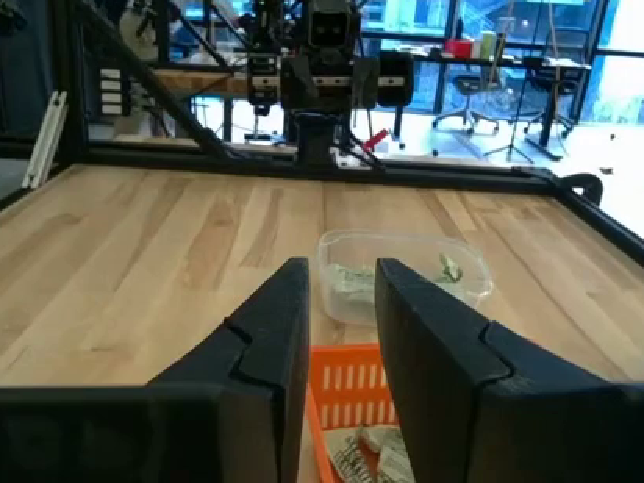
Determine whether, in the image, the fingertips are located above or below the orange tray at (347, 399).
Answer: above
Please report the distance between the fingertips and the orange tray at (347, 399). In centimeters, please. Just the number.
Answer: 21.7
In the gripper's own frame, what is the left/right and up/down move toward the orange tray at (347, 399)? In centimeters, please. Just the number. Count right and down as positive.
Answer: [1.4, 16.1]
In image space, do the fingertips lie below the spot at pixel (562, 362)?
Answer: no
